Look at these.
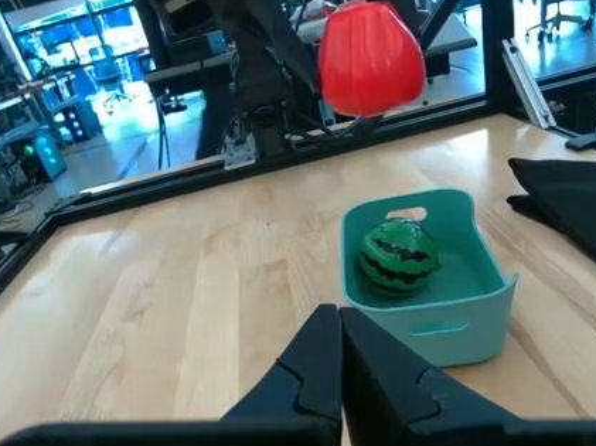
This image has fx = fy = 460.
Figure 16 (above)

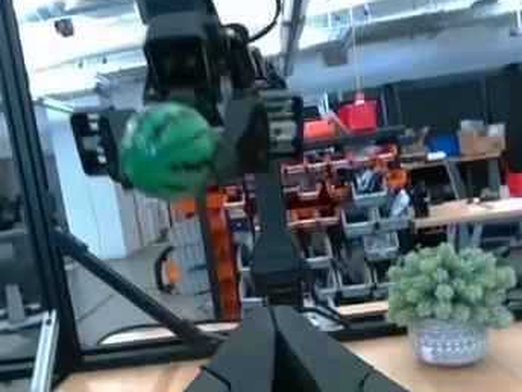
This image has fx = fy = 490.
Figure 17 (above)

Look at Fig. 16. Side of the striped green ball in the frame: right.
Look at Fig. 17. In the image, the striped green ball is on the left.
